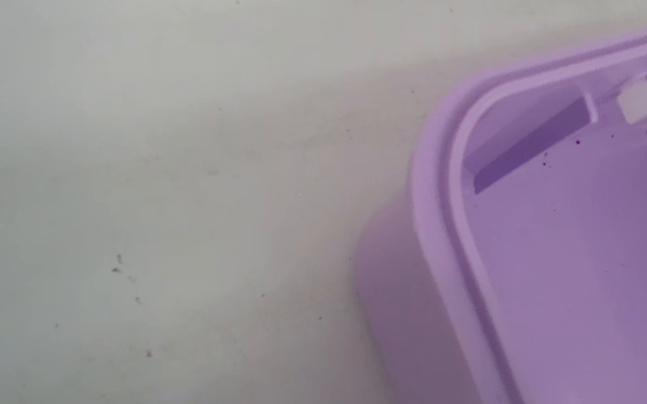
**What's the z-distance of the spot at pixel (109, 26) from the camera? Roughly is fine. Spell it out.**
sixteen centimetres

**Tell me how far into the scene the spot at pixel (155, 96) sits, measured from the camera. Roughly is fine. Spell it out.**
sixteen centimetres

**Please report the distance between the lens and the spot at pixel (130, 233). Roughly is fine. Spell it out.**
fifteen centimetres

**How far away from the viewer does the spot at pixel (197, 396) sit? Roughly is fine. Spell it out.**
fourteen centimetres

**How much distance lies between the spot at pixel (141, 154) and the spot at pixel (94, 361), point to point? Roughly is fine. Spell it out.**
five centimetres

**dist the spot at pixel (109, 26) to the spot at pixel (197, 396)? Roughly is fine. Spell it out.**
nine centimetres

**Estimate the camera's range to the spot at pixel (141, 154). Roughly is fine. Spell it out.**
fifteen centimetres

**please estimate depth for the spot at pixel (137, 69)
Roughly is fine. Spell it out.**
sixteen centimetres

